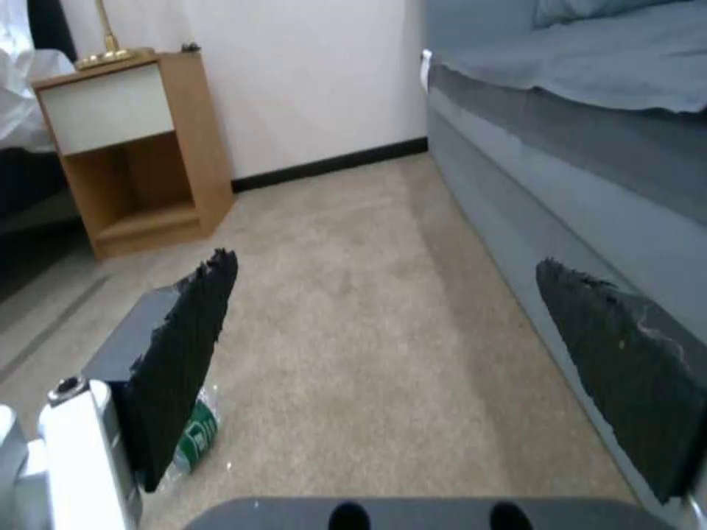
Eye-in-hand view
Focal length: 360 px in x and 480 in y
Input: Identify the one closer to the camera: the bottle at (196, 433) or the spot at (77, 193).
Output: The bottle at (196, 433).
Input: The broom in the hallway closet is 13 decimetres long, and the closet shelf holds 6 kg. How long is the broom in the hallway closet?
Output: 13 decimetres
Input: The bottle at (196, 433) and the spot at (241, 45): distance (cm)? Roughly is fine.
Output: 123 centimeters.
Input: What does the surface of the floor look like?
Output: Mottled beige, like carpet
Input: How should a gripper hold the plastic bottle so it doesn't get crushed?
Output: Gently, with a light squeeze
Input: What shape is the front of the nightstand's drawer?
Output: Rectangular
